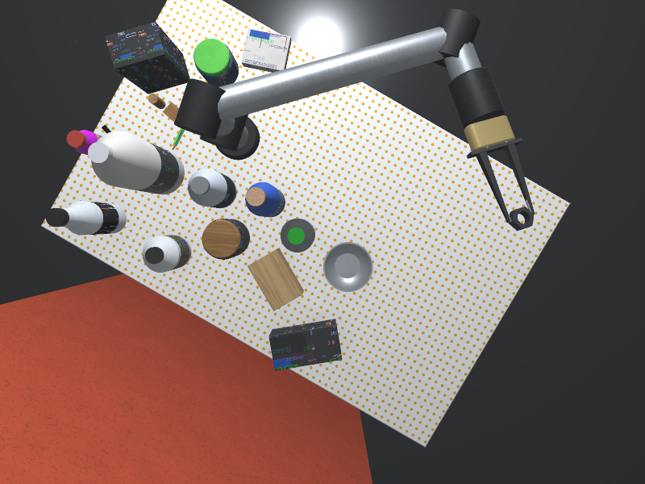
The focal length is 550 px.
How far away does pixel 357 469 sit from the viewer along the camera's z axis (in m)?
1.37

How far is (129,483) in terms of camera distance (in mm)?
831

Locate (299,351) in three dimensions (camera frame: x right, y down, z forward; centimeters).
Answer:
(-4.3, 20.6, 104.2)

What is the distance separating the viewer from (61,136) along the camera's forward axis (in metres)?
1.92

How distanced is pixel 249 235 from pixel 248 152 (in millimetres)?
163

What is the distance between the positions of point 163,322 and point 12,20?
3.956ft

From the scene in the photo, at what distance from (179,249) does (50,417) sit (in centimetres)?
34.4

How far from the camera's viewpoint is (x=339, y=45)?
1.90 m

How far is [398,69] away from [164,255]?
513mm

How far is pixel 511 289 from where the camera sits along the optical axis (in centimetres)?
110.4

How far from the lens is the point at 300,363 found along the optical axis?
3.420 feet

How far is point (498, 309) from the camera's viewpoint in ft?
3.63

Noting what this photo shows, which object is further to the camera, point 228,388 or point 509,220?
point 228,388

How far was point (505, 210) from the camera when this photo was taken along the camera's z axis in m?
0.86

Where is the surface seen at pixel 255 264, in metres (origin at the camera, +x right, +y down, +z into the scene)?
(-0.126, 0.043, 1.044)

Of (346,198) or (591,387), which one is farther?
(591,387)

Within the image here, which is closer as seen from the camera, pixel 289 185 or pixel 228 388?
pixel 289 185
